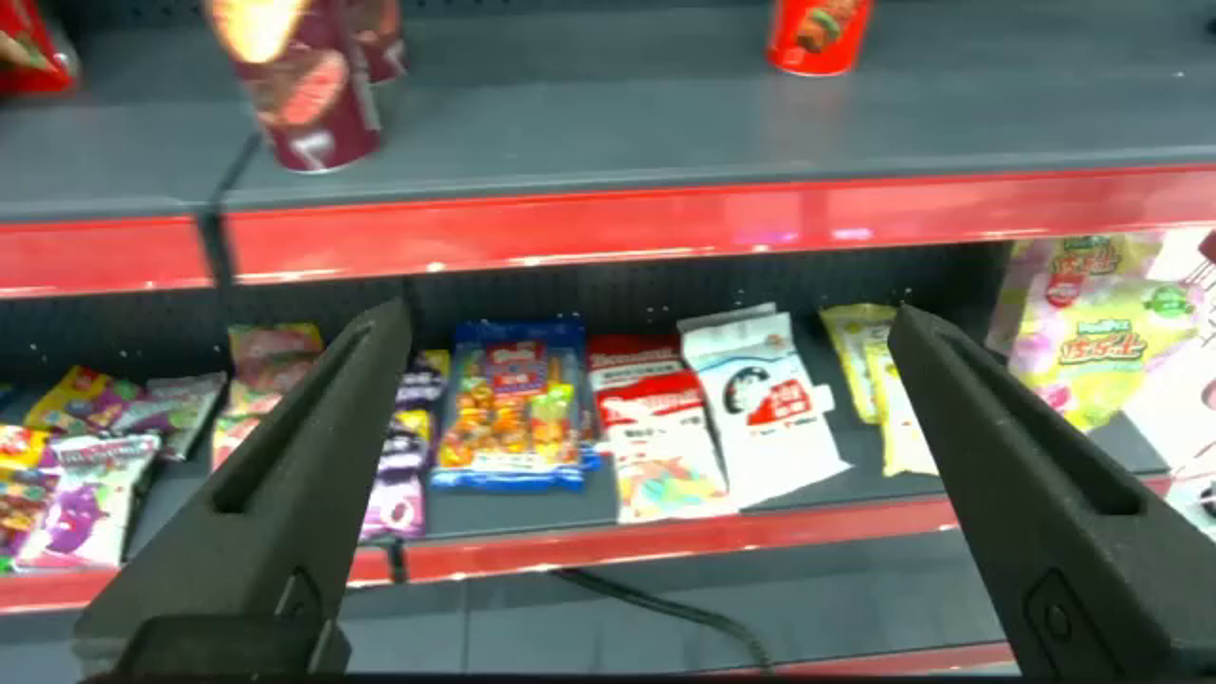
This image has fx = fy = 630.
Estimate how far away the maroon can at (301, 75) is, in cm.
34.9
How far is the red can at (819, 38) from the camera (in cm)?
45.7
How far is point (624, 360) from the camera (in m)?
0.808
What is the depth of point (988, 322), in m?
0.842
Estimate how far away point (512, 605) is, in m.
0.999
